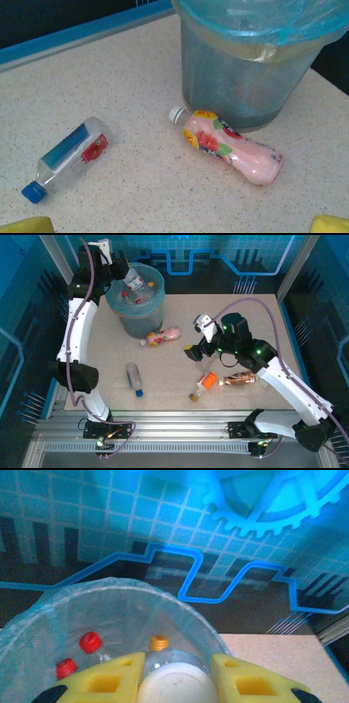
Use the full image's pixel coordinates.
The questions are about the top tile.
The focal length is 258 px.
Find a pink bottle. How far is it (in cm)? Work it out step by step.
Position in the image: (232, 146)
Edges: (172, 110), (277, 174)
Size in pixels = √((277 − 172)² + (174 − 110)²) = 123 px
True size ≈ 20.4 cm
Depth = focal length × true size / size in pixels = 258 × 20.4 / 123 = 42.8 cm
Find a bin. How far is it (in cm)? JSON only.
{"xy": [255, 59], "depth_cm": 32.9}
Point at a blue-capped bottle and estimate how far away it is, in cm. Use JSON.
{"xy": [67, 158], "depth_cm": 39.8}
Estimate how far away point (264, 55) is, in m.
0.32
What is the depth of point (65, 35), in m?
0.68
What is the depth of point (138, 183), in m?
0.43
